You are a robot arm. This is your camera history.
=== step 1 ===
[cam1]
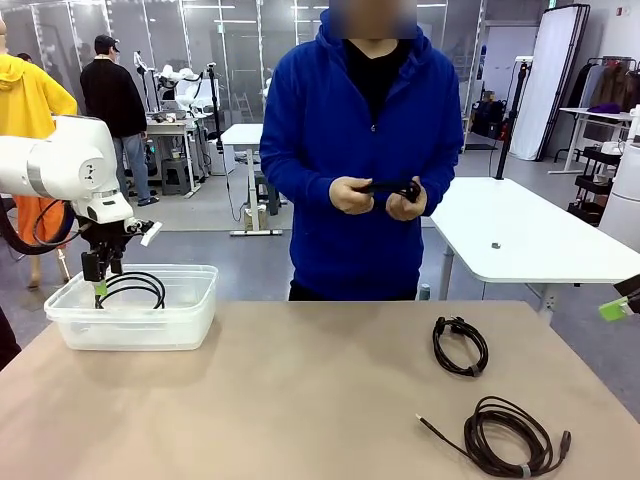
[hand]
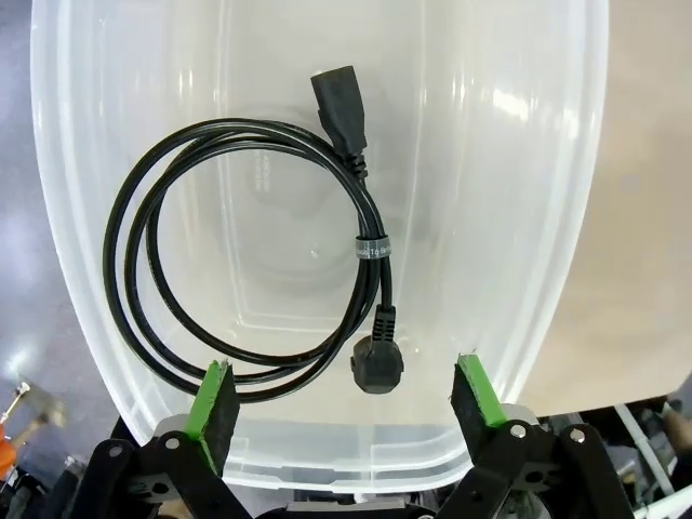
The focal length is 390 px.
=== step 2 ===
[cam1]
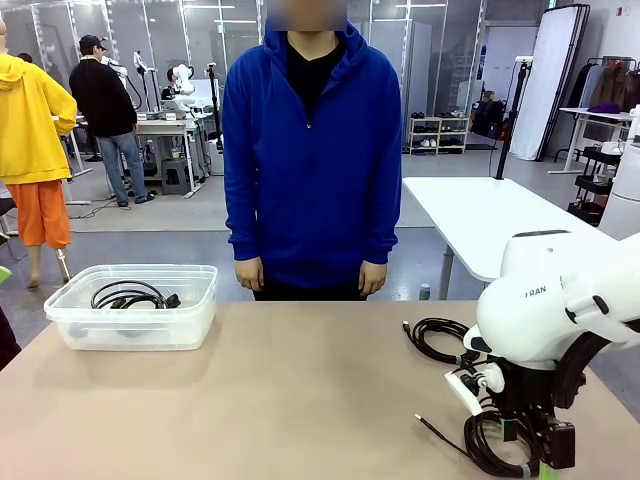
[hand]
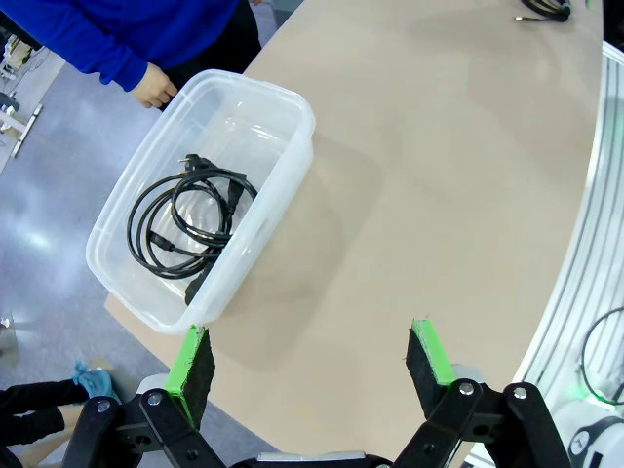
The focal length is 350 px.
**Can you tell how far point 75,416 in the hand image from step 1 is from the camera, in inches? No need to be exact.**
68 inches.

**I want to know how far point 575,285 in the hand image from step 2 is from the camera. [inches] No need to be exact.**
20 inches.

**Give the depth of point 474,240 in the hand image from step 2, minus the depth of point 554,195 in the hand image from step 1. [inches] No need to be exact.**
12 inches.

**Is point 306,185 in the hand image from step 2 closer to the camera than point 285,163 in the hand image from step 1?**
No.

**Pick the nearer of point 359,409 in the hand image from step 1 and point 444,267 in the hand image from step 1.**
Point 444,267 in the hand image from step 1.

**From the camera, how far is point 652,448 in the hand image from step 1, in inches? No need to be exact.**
73 inches.

